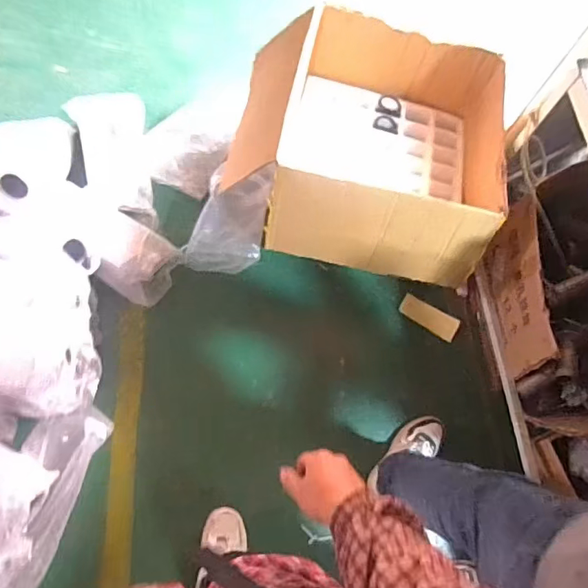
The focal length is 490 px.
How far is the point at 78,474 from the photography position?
1211 mm

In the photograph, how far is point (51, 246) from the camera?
50.19 inches

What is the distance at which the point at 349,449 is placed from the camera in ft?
4.540

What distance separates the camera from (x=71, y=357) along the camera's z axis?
118.4 cm

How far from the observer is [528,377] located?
4.279 ft

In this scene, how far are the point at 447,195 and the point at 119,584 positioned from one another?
1426 mm

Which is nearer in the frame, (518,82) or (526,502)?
(526,502)

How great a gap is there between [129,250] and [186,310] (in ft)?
0.731

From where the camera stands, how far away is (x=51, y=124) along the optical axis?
1.479 metres

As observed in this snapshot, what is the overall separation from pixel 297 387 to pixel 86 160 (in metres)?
0.906

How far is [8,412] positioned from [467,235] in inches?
48.13

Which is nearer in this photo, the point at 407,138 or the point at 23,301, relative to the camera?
the point at 23,301

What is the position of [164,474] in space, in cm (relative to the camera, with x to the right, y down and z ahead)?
(-34.9, 48.5, 132.4)

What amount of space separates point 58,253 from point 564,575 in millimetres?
1224

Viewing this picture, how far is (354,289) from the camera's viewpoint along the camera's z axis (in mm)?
1526

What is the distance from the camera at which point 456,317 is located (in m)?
1.524

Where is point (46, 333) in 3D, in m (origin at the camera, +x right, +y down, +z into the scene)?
(-0.541, 0.087, 1.086)

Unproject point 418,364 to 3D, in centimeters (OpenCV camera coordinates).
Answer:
(39.1, 22.1, 152.7)

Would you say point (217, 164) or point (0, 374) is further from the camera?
point (217, 164)

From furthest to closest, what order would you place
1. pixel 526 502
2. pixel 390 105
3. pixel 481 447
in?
1. pixel 390 105
2. pixel 481 447
3. pixel 526 502

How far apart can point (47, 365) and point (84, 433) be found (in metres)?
0.219

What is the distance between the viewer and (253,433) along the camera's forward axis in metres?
1.395

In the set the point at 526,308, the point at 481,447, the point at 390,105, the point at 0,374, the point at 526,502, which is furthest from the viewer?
the point at 390,105
